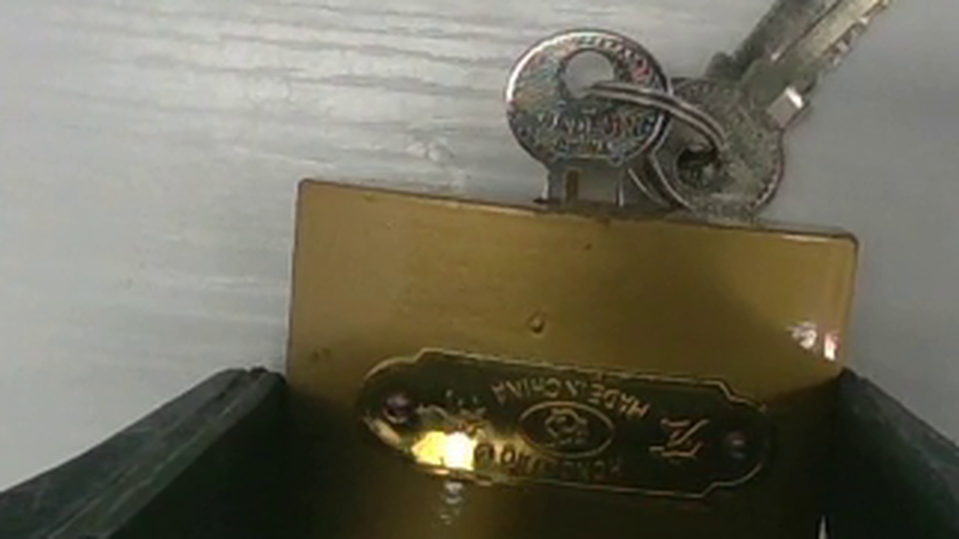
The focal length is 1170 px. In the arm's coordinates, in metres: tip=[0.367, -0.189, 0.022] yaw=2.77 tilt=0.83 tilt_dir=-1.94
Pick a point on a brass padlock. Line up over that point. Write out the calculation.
Brass padlock: at (561, 400)
Going straight down, the gripper lands at: (554, 391)
Gap right in the image ≈ 0.002 m
Gap up in the image ≈ 0.002 m
Image right, in the arm's axes = (cos(yaw), sin(yaw)) = (cos(2.77), sin(2.77)) = (-0.932, 0.363)
Image up, in the arm's axes = (-sin(yaw), cos(yaw)) = (-0.363, -0.932)
Move = gap right × image right + gap up × image up = 0.002 × (-0.932, 0.363) + 0.002 × (-0.363, -0.932) = (-0.003, -0.001) m
Target = tip + move = (0.367, -0.189) + (-0.003, -0.001) = (0.364, -0.190) m
Distance to move = √((-0.003)² + (-0.001)²) = 0.003 m
Lined up before the move (within 0.02 m)? 0.003 < 0.02, so yes
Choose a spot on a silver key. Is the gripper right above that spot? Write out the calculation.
Silver key: at (582, 132)
Going straight down, the gripper lands at: (554, 391)
Gap right in the image ≈ 0.003 m
Gap up in the image ≈ 0.033 m
Image right, in the arm's axes = (cos(yaw), sin(yaw)) = (cos(2.77), sin(2.77)) = (-0.932, 0.363)
Image up, in the arm's axes = (-sin(yaw), cos(yaw)) = (-0.363, -0.932)
Move = gap right × image right + gap up × image up = 0.003 × (-0.932, 0.363) + 0.033 × (-0.363, -0.932) = (-0.015, -0.030) m
Target = tip + move = (0.367, -0.189) + (-0.015, -0.030) = (0.352, -0.219) m
Distance to move = √((-0.015)² + (-0.030)²) = 0.034 m
Lined up (within 0.02 m)? 0.034 ≥ 0.02, so no
